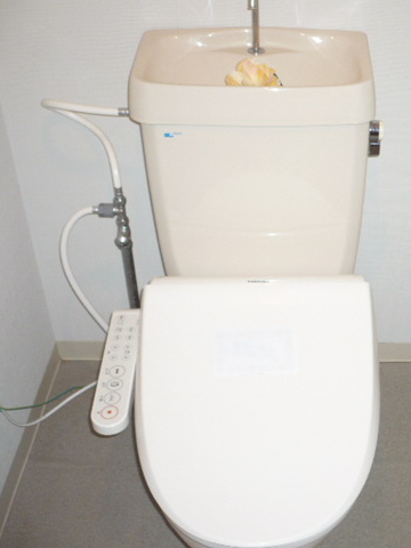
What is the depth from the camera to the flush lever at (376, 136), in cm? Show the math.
Edge pixels: (376, 120), (375, 157)
Actual size across the view ≈ 7.1 cm
Size in the image = sqrt((376 - 375)^2 + (157 - 120)^2) = 37 px
Focal length ≈ 740 px
Distance from the camera = focal length * actual size / size in the image = 740 * 7.1 / 37 = 142.0 cm
